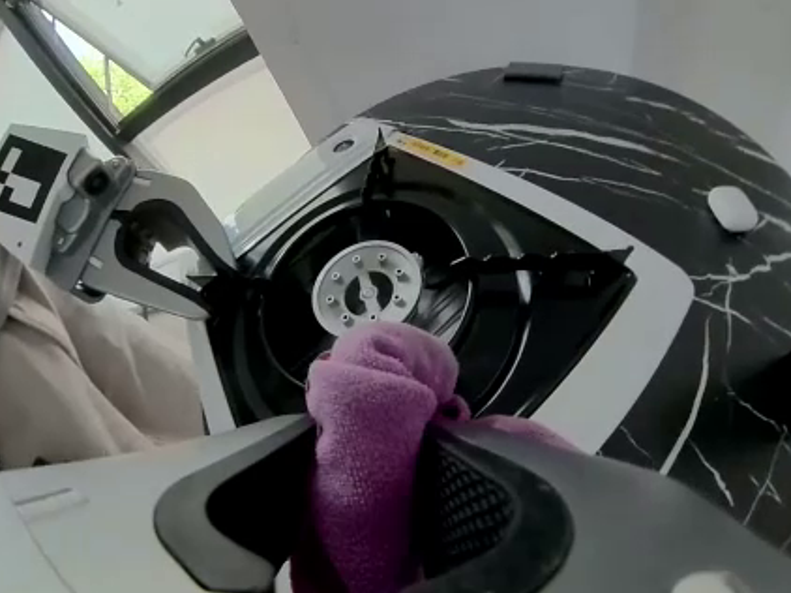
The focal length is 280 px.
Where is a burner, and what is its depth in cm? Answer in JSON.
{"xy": [366, 289], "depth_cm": 17.4}
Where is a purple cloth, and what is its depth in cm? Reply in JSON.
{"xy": [370, 434], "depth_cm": 7.7}
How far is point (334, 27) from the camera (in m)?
0.552
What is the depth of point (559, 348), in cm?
11.0
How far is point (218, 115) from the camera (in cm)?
100.5
